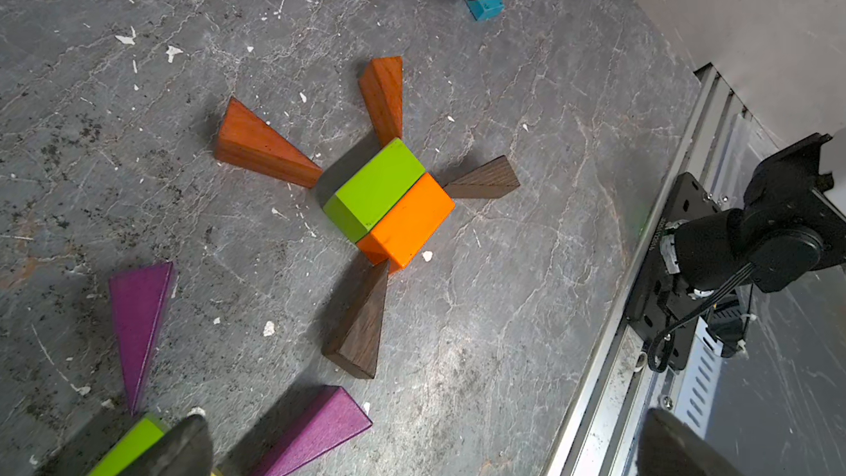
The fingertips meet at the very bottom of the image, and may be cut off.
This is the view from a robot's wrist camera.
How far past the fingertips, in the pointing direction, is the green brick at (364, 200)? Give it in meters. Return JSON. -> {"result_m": 0.169}
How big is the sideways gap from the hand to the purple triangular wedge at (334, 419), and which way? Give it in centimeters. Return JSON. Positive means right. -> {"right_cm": -4.5}
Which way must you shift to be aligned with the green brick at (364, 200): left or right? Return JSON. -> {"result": "left"}
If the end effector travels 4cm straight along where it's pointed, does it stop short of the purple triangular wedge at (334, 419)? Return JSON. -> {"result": true}
